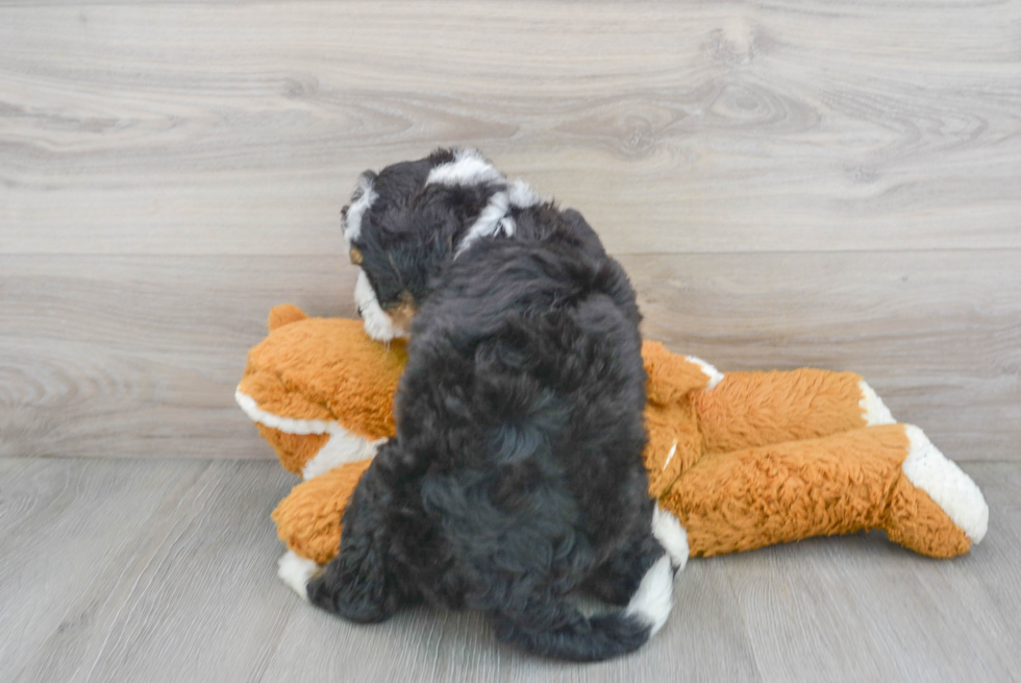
Next: overall length of the orange plush toy located at 690,450. Measure in inches.
about 18.3 inches
What's the straight distance from the black and white puppy located at 503,417 over to the orange plush toy located at 690,450 (inches)?
about 6.8 inches
Wider than 3 inches? I mean the black and white puppy located at 503,417. Answer yes or no.
yes
depth of the orange plush toy located at 690,450
Measure in inches.
about 25.1 inches
